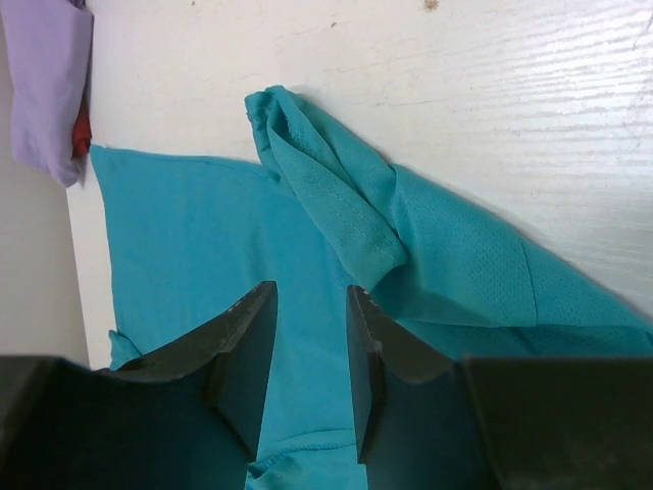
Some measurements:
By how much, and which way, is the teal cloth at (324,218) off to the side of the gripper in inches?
0.2in to the right, roughly.
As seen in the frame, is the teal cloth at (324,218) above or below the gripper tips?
The teal cloth at (324,218) appears above the gripper tips in the frame.
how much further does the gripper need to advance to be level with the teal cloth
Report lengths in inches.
Around 1.8in to go.
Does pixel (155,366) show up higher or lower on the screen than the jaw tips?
In the image, pixel (155,366) appears lower than the jaw tips.
